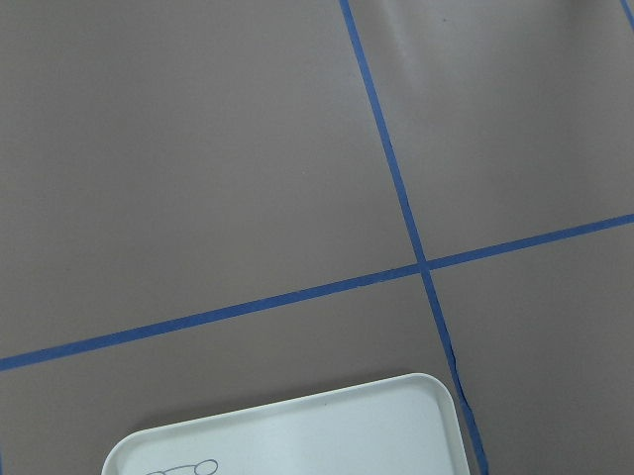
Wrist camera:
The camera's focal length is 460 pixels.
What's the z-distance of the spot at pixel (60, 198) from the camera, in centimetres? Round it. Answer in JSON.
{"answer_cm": 42}
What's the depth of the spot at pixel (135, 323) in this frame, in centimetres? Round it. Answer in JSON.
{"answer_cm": 41}
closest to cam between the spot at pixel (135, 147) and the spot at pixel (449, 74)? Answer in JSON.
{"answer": "spot at pixel (135, 147)"}
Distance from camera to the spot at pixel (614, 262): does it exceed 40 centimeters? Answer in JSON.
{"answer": true}
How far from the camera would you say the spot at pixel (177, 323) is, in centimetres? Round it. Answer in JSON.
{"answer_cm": 42}
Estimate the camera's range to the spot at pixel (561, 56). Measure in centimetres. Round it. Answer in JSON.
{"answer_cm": 57}
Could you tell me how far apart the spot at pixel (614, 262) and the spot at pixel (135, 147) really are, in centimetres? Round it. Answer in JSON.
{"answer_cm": 53}
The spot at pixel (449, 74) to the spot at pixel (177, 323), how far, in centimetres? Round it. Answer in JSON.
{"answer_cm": 40}
